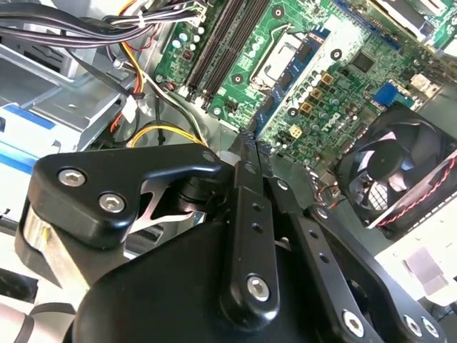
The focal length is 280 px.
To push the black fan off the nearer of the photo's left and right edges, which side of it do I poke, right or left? left
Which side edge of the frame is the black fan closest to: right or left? right
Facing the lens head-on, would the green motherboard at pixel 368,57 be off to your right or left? left
